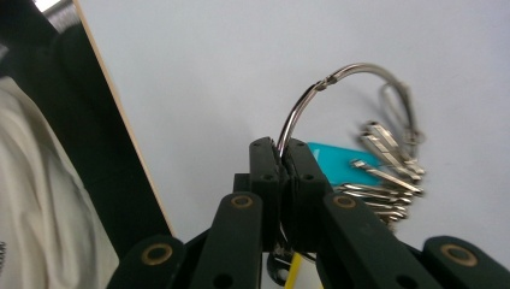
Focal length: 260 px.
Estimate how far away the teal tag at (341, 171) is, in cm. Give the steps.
True size ≈ 2.0 cm
Edges: (339, 183), (345, 149)
Size in the image = √((345 - 339)² + (183 - 149)²) = 35 px
Depth = focal length · true size / size in the image = 260 · 2.0 / 35 = 14.9 cm
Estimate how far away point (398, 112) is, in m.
0.15
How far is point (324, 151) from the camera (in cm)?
14.8
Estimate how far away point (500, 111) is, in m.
0.14
